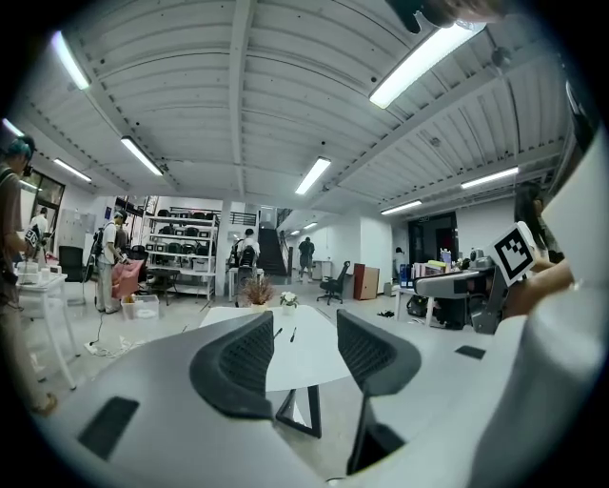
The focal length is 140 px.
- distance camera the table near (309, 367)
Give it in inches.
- approx. 15.9 inches
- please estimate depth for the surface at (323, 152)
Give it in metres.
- approx. 2.142 metres
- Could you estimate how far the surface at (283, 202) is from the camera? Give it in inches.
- approx. 157.8 inches
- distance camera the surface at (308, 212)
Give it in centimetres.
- approx. 478.4 centimetres
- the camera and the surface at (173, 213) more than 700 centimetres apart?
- no
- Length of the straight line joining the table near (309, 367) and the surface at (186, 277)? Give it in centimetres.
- approx. 392.8 centimetres
